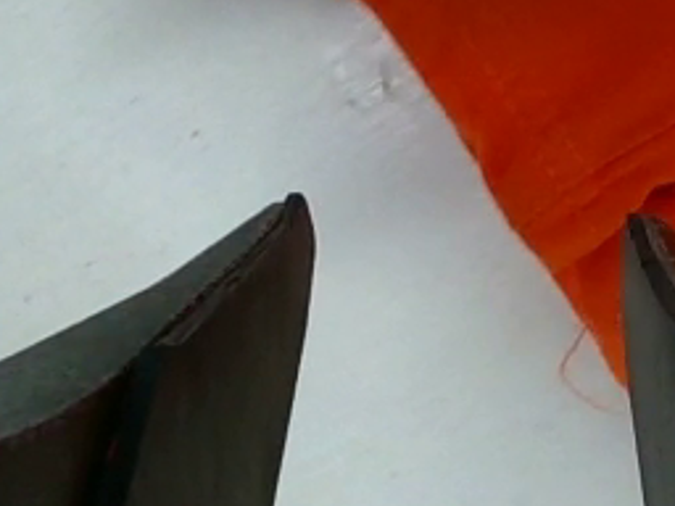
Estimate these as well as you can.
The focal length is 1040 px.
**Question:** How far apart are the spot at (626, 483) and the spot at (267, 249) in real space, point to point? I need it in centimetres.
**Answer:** That's roughly 15.2 centimetres.

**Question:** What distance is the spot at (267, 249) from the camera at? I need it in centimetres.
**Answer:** Somewhere near 12.8 centimetres.

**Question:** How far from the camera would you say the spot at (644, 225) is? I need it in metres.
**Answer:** 0.134 metres from the camera.

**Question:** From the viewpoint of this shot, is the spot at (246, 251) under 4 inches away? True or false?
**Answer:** False

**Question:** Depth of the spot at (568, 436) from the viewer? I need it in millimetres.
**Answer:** 239 millimetres, roughly.

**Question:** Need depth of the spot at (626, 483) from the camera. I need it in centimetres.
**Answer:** 24.7 centimetres from the camera.

